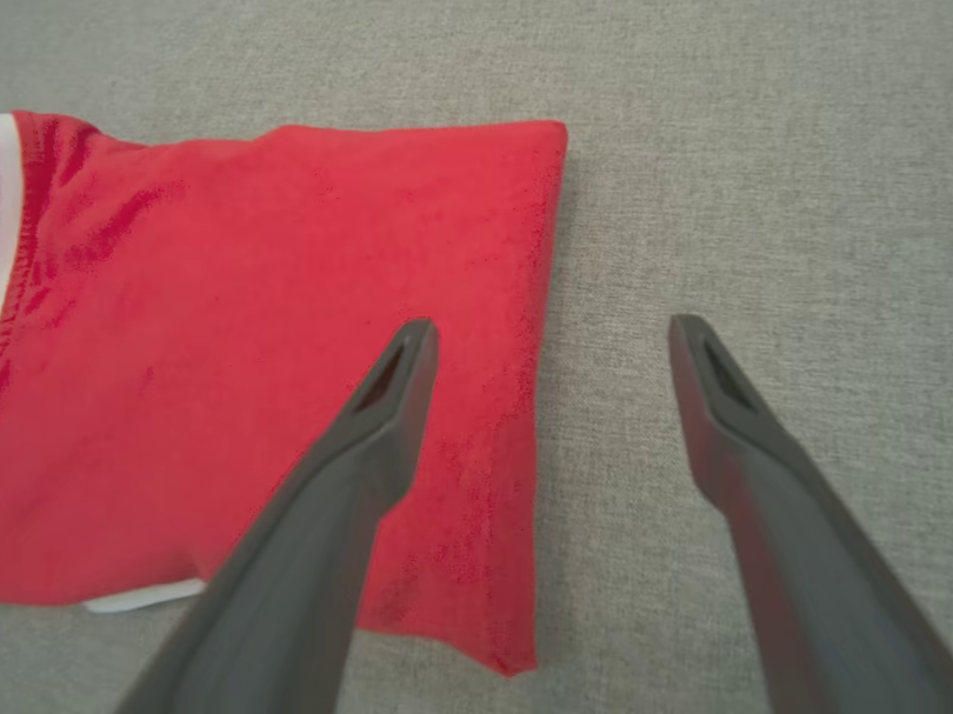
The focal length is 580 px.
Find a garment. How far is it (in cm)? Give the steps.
Position in the image: (247, 337)
Edges: (181, 585), (208, 140)
Apparent size = sqrt((208 - 181)^2 + (585 - 140)^2) = 446 px
True size: about 14.4 cm
Depth = focal length * true size / apparent size = 580 * 14.4 / 446 = 18.7 cm
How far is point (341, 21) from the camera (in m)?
0.263
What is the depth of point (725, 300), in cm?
17.2
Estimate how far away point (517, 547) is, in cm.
13.9
